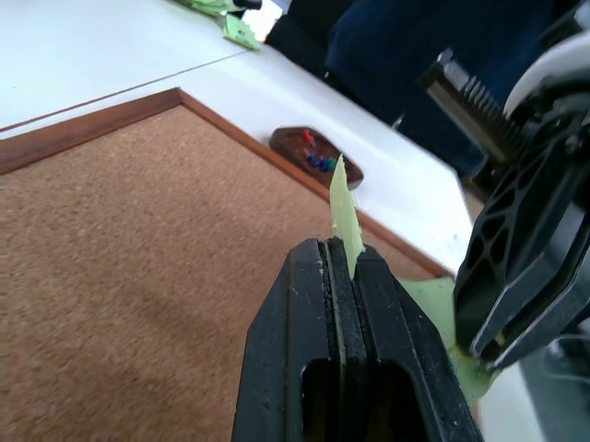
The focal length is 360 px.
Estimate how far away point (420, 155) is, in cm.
64.9
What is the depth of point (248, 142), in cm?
30.9
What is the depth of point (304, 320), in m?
0.060
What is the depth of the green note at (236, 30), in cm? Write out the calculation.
Actual span ≈ 5.7 cm
Edges: (225, 24), (257, 41)
Apparent span = √((257 - 225)² + (41 - 24)²) = 36 px
Depth = focal length × actual span / apparent span = 360 × 5.7 / 36 = 57.0 cm
